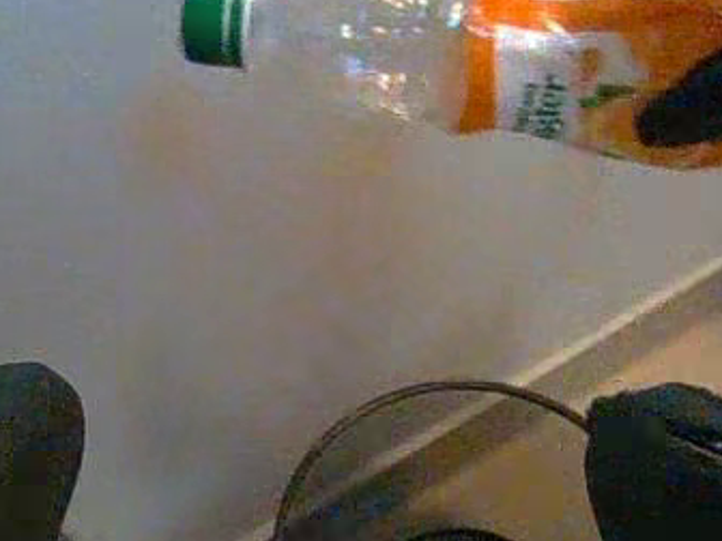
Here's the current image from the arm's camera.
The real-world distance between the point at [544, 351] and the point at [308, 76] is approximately 582 millimeters.
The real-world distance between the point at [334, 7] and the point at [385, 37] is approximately 20 millimeters.
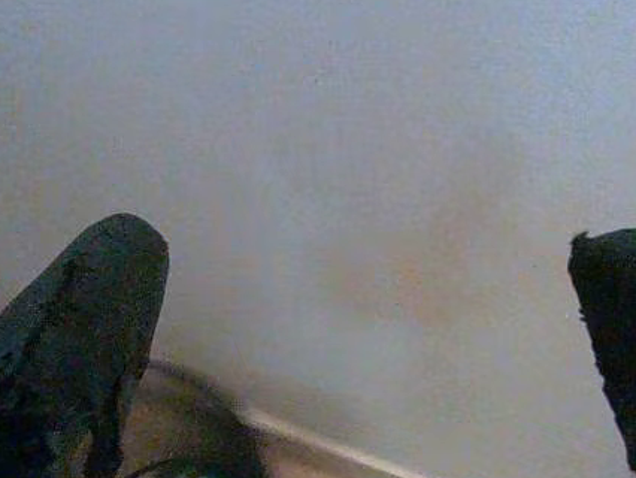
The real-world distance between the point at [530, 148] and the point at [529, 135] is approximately 7 millimeters.
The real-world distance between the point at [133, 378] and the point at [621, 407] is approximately 70 millimeters.
